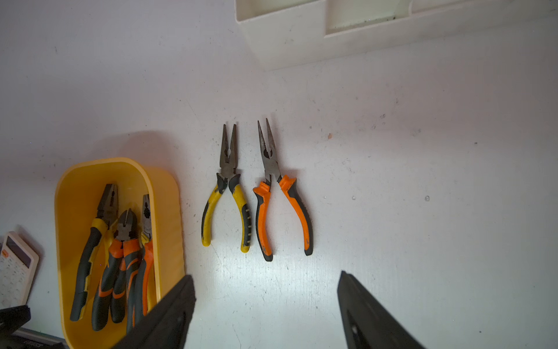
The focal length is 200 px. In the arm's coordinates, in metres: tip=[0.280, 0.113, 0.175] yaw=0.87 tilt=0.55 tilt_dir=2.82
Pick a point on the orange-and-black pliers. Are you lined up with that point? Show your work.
Orange-and-black pliers: pixel (287, 183)
Going straight down, the gripper lands at: (299, 223)
Error right in the picture ≈ -0.014 m
Error up in the picture ≈ 0.046 m
Picture right, in the arm's axes = (cos(yaw), sin(yaw)) = (cos(0.87), sin(0.87)) = (0.645, 0.764)
Picture up, in the arm's axes = (-sin(yaw), cos(yaw)) = (-0.764, 0.645)
Move = error right * picture right + error up * picture up = -0.014 * (0.645, 0.764) + 0.046 * (-0.764, 0.645) = (-0.044, 0.019) m
Goal = tip + move = (0.280, 0.113) + (-0.044, 0.019) = (0.236, 0.132) m
Length of the move = sqrt((-0.044)^2 + 0.019^2) = 0.048 m
Lined up (within 0.02 m)? 0.048 >= 0.02, so no
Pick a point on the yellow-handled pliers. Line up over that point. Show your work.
Yellow-handled pliers: pixel (227, 177)
Going straight down, the gripper lands at: (299, 223)
Error right in the picture ≈ -0.098 m
Error up in the picture ≈ 0.054 m
Picture right, in the arm's axes = (cos(yaw), sin(yaw)) = (cos(0.87), sin(0.87)) = (0.645, 0.764)
Picture up, in the arm's axes = (-sin(yaw), cos(yaw)) = (-0.764, 0.645)
Move = error right * picture right + error up * picture up = -0.098 * (0.645, 0.764) + 0.054 * (-0.764, 0.645) = (-0.104, -0.040) m
Goal = tip + move = (0.280, 0.113) + (-0.104, -0.040) = (0.176, 0.073) m
Length of the move = sqrt((-0.104)^2 + (-0.040)^2) = 0.111 m
Lined up already (within 0.02 m)? 0.111 >= 0.02, so no
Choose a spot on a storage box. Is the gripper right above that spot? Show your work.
Storage box: pixel (86, 177)
Going straight down, the gripper lands at: (299, 223)
Error right in the picture ≈ -0.311 m
Error up in the picture ≈ 0.052 m
Picture right, in the arm's axes = (cos(yaw), sin(yaw)) = (cos(0.87), sin(0.87)) = (0.645, 0.764)
Picture up, in the arm's axes = (-sin(yaw), cos(yaw)) = (-0.764, 0.645)
Move = error right * picture right + error up * picture up = -0.311 * (0.645, 0.764) + 0.052 * (-0.764, 0.645) = (-0.240, -0.204) m
Goal = tip + move = (0.280, 0.113) + (-0.240, -0.204) = (0.040, -0.091) m
Length of the move = sqrt((-0.240)^2 + (-0.204)^2) = 0.315 m
Lined up (within 0.02 m)? 0.315 >= 0.02, so no
